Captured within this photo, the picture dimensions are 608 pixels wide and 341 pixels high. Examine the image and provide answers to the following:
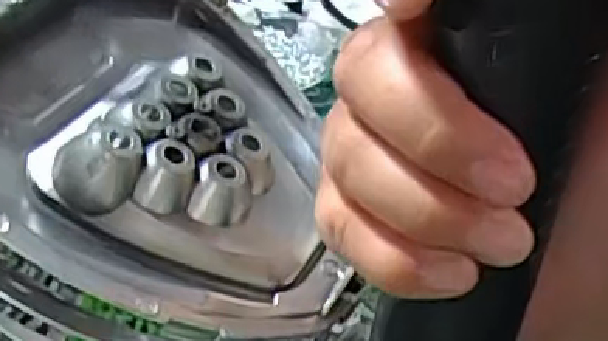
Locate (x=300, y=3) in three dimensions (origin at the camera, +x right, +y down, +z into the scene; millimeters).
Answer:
(-3, -138, 734)

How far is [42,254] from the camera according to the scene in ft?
0.723

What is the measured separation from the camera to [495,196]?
0.187 meters

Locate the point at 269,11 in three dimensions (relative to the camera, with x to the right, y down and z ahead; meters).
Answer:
(-0.029, -0.132, 0.735)

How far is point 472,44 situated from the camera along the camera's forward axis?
0.192m

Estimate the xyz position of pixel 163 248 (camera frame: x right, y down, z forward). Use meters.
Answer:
(-0.040, 0.022, 0.248)

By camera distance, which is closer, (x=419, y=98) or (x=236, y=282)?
(x=419, y=98)

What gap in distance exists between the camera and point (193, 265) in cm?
25.0

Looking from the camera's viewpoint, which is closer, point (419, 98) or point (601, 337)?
point (419, 98)

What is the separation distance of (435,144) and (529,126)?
27 millimetres

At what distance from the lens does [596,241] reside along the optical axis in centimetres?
21.9

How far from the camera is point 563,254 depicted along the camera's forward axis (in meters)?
0.220

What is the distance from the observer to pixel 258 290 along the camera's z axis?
0.837 ft

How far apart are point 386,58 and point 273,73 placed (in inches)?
4.94

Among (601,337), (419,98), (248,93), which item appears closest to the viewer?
(419,98)

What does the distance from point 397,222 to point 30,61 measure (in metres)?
0.138

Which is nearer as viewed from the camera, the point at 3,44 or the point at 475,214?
the point at 475,214

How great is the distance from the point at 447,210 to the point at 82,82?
14.4cm

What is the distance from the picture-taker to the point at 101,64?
0.290 m

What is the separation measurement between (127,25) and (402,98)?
0.484 ft

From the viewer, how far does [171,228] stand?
0.812ft

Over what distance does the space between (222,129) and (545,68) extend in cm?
10.7

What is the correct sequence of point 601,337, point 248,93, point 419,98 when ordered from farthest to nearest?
point 248,93 → point 601,337 → point 419,98
